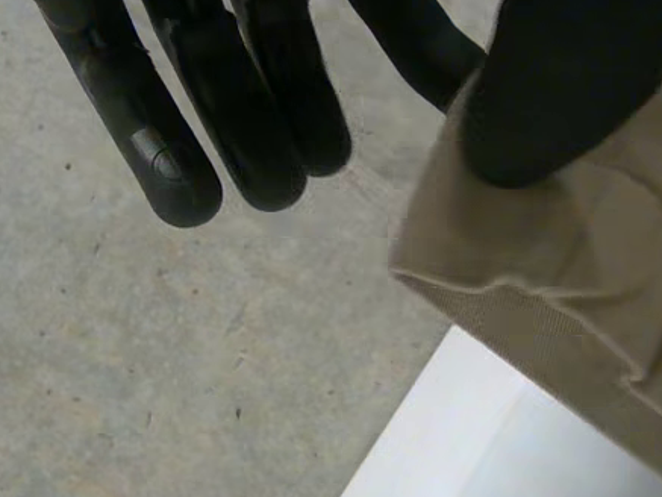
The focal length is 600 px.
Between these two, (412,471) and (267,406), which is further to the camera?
(267,406)

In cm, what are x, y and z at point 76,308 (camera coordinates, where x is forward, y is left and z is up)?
(44.8, 19.0, -4.4)

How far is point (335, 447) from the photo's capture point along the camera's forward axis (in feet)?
1.531

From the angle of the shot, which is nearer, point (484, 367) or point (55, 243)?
point (484, 367)

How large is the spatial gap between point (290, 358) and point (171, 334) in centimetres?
9.2

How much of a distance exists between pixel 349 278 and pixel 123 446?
0.688 ft

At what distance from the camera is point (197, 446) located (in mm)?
452

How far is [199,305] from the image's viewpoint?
0.462 metres

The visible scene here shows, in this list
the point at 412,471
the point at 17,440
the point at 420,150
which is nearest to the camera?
the point at 412,471

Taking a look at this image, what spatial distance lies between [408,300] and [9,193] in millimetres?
319

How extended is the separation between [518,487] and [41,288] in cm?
35.7

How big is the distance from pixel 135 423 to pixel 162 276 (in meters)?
0.110

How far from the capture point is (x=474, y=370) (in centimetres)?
38.5

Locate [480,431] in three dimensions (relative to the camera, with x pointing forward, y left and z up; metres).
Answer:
(0.324, -0.081, -0.098)

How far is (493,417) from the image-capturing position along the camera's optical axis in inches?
12.64

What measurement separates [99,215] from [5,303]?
0.301ft

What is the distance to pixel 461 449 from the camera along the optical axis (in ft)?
1.081

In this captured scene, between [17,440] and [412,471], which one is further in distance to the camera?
[17,440]

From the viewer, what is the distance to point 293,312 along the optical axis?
472mm

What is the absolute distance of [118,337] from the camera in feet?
1.478

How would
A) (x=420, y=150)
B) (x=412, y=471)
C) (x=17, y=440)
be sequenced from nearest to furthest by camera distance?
1. (x=412, y=471)
2. (x=17, y=440)
3. (x=420, y=150)

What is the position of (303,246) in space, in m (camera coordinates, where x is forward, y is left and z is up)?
(0.478, 0.022, 0.002)

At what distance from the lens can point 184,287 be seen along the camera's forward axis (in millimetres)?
461
